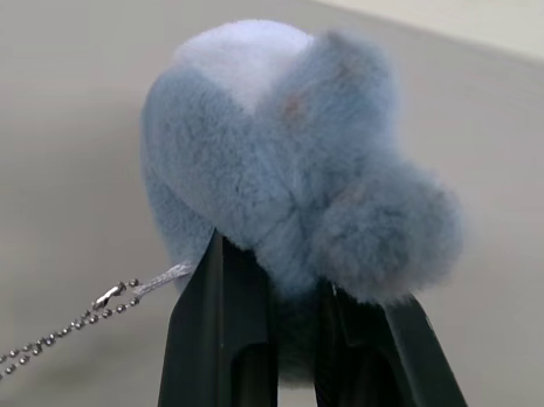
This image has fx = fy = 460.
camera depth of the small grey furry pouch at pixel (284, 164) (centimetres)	7
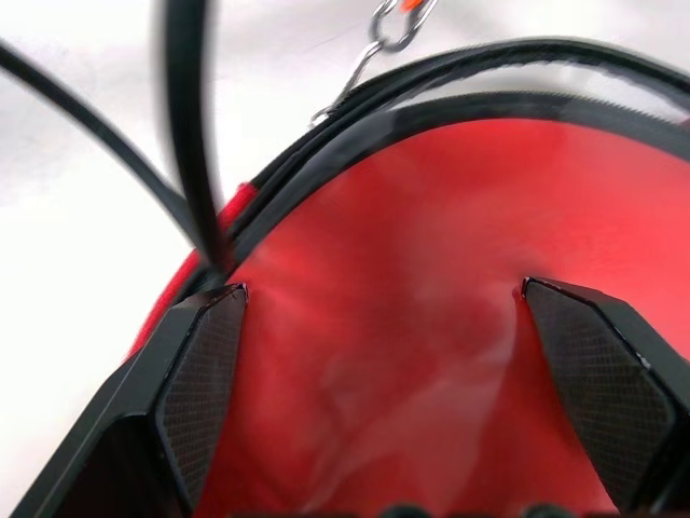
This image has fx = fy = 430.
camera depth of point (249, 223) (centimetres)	10
